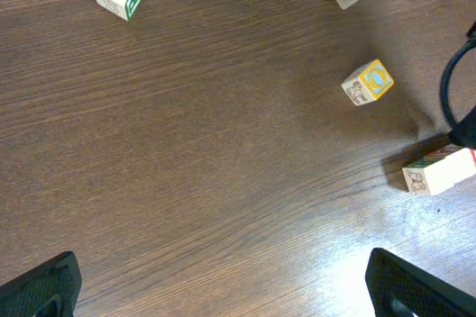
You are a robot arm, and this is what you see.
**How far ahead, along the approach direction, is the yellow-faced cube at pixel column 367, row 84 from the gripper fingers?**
21.9 cm

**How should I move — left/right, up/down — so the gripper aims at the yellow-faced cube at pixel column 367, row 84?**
right 13.9 cm, then up 1.6 cm

